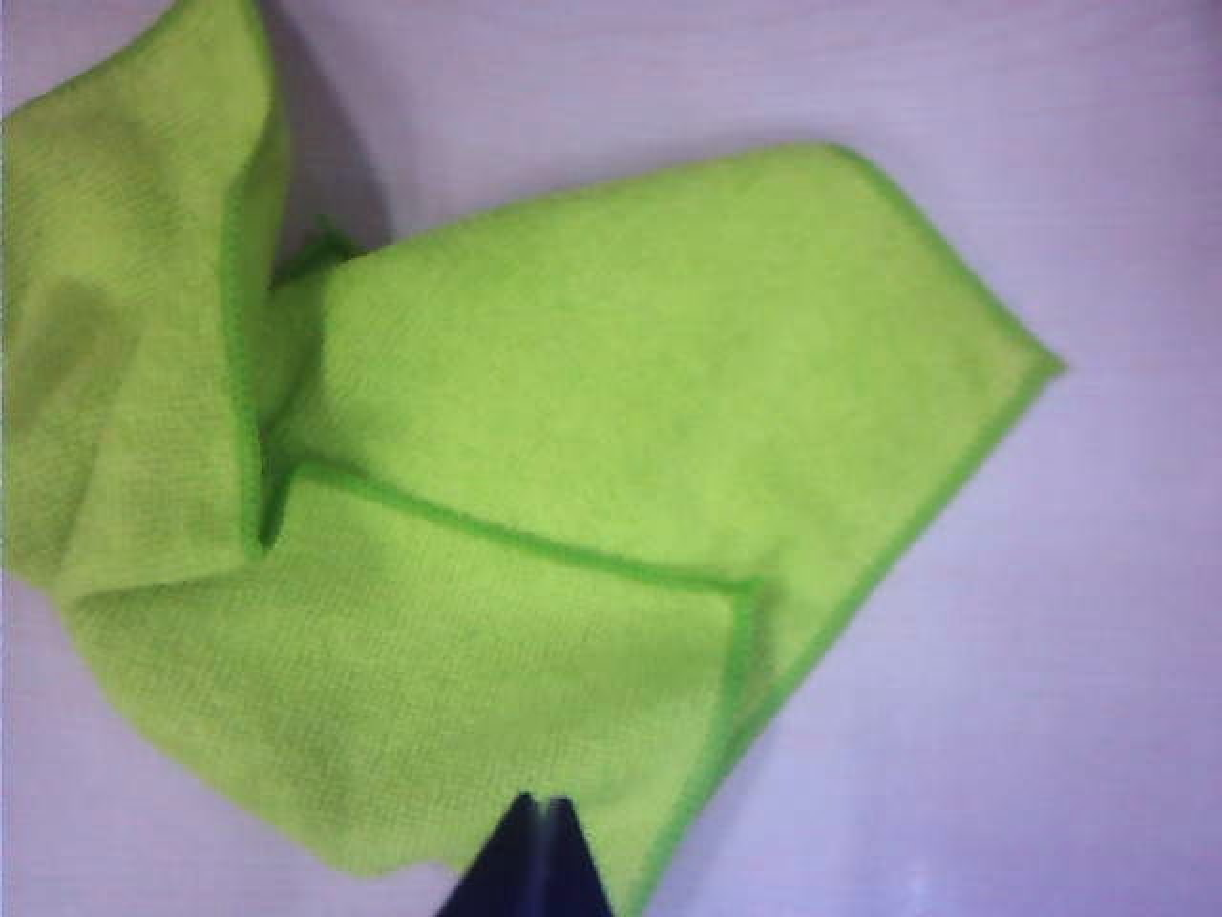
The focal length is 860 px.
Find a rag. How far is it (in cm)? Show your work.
Location: (514, 556)
Endpoints: (48, 94), (803, 679)
Size in the image = sqrt((803 - 48)**2 + (679 - 94)**2) = 955 px
True size ~ 23.4 cm
Depth = focal length * true size / size in the image = 860 * 23.4 / 955 = 21.1 cm
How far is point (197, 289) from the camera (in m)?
0.177
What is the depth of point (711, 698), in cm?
20.1
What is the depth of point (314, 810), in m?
0.192
